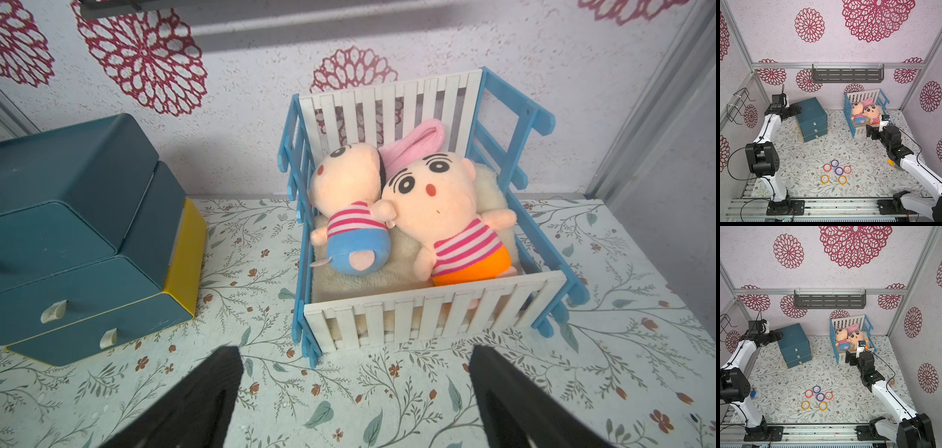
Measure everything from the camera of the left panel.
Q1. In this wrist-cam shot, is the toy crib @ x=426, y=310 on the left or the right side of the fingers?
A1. Right.

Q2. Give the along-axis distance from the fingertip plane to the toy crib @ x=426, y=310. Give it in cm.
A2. 14.2 cm.

